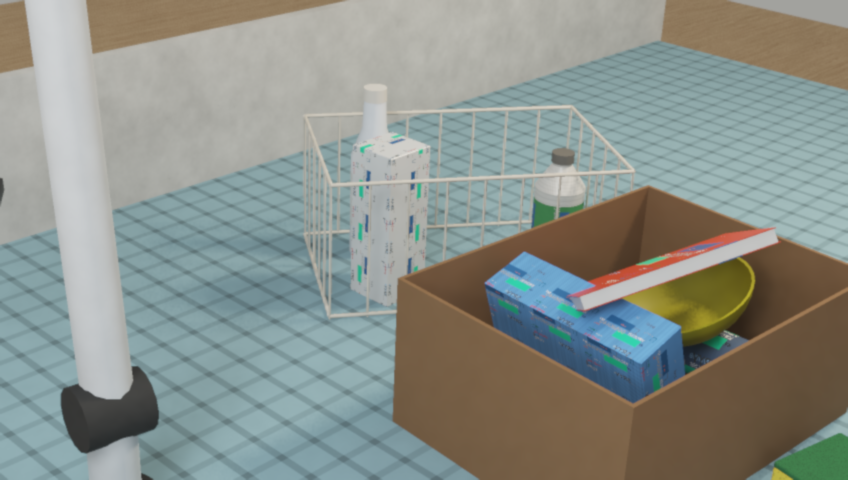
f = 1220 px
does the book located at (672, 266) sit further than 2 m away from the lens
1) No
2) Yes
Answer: 1)
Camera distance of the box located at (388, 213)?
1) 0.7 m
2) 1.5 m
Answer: 2)
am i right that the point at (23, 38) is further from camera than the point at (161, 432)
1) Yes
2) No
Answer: 1)
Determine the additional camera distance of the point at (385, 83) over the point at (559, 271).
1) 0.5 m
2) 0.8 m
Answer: 2)
